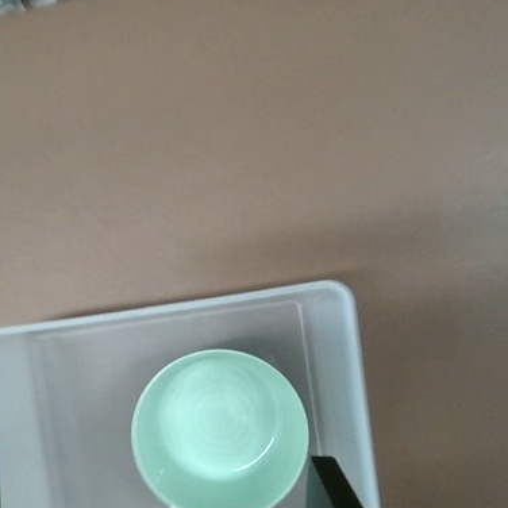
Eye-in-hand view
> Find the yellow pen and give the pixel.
I can't find the yellow pen in this picture.
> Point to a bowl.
(219, 434)
